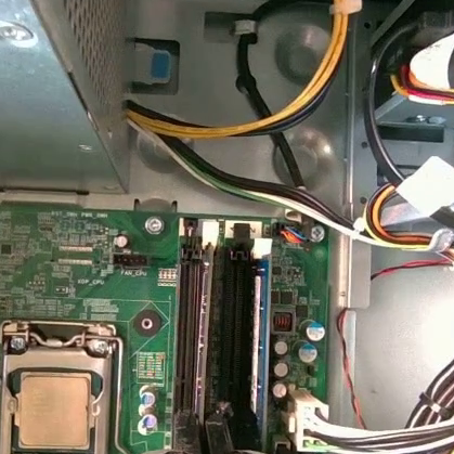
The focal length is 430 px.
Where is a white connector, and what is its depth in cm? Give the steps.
Pixel: (305, 405)
Endpoints: (306, 451), (309, 392)
Size in pixels = √((309 - 306)² + (451 - 392)²) = 59 px
Real size ≈ 2.3 cm
Distance from the camera = focal length × real size / size in pixels = 430 × 2.3 / 59 = 16.8 cm
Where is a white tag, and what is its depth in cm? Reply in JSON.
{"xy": [437, 185], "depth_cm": 12.3}
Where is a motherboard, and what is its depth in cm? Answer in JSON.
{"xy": [13, 344], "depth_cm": 18.7}
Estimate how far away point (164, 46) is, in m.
0.207
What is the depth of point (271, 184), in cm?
19.2
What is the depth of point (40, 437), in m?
0.183
